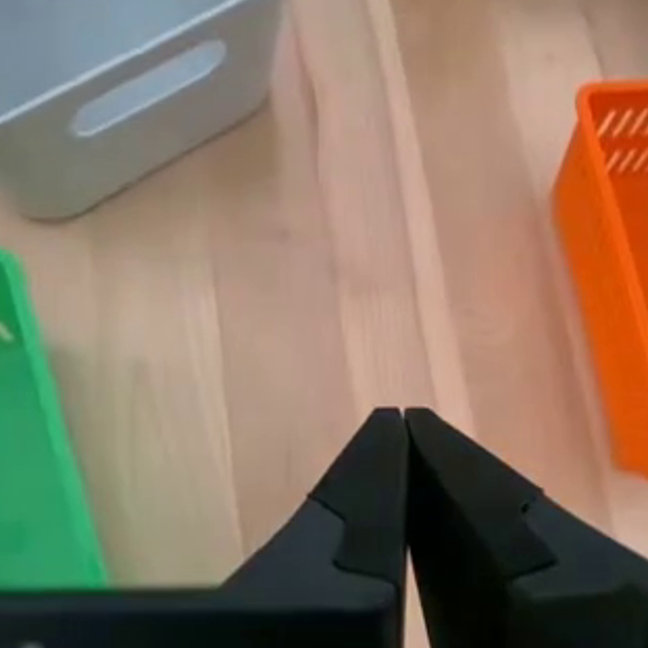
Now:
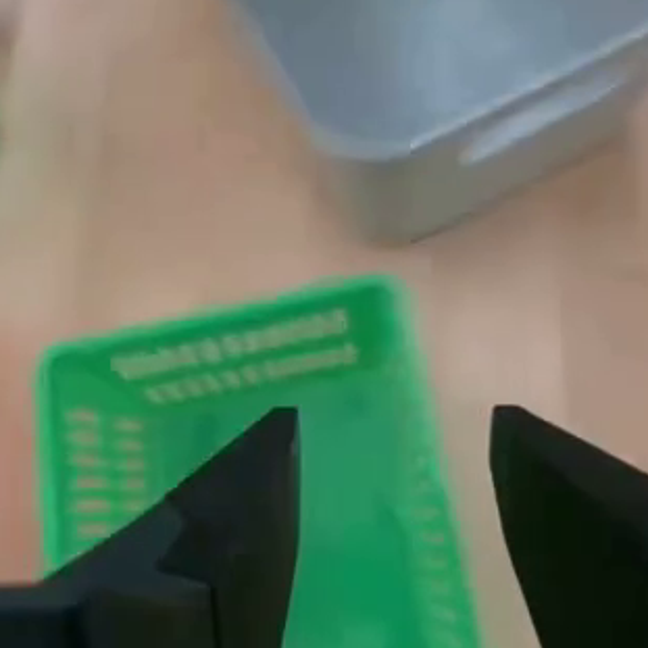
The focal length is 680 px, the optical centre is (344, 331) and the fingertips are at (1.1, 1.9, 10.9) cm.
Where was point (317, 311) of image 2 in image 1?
out of view
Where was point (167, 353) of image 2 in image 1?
out of view
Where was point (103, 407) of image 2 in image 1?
out of view
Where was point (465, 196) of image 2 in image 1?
[108, 170]
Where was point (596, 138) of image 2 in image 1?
[239, 111]
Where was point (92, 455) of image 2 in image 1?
out of view
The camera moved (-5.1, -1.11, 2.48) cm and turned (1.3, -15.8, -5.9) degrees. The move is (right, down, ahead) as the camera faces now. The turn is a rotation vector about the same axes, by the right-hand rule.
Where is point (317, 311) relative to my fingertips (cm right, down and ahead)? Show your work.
Match in image 1: out of view, so can't triangulate
Depth ≈ 19.9 cm
Right of the camera = (x − centre x) × depth / focal length = (317 − 344) × 19.9 / 680 = -0.8 cm
Down from the camera = (y − centre y) × depth / focal length = (311 − 331) × 19.9 / 680 = -0.6 cm
From the fingertips = (right, down, depth) − fingertips = (-0.8, -0.6, 19.9) − (1.1, 1.9, 10.9) = (-1.9, -2.5, 9.0) cm
If I closed now, would that point be between the fingertips? no
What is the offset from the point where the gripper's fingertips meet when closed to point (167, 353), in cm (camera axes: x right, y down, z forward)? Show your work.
Match in image 1: out of view, so can't triangulate
Depth ≈ 20.6 cm
Right of the camera = (x − centre x) × depth / focal length = (167 − 344) × 20.6 / 680 = -5.4 cm
Down from the camera = (y − centre y) × depth / focal length = (353 − 331) × 20.6 / 680 = 0.7 cm
From the fingertips = (right, down, depth) − fingertips = (-5.4, 0.7, 20.6) − (1.1, 1.9, 10.9) = (-6.5, -1.2, 9.7) cm
If I closed now, would that point be between the fingertips? no
